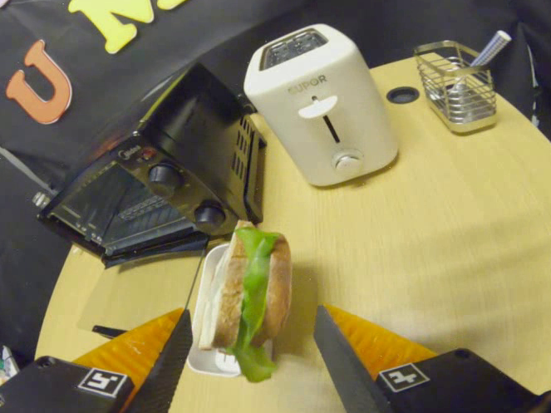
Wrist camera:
Question: Could you estimate how far the spot at 386,126 is from the camera? Reply in plain English.
Answer: Maybe 242 mm.

Question: Quick one: the spot at 352,332 nearer the lens than the spot at 196,385? Write 1 for yes and 0 for no.
Answer: 1

Question: Next, the distance between the spot at 352,332 and the spot at 410,199. Reply in plain English.
Answer: I get 179 mm.

Question: How far away does the spot at 410,199 sit from the point where this was shot? Reply in plain English.
Answer: Estimated at 240 mm.

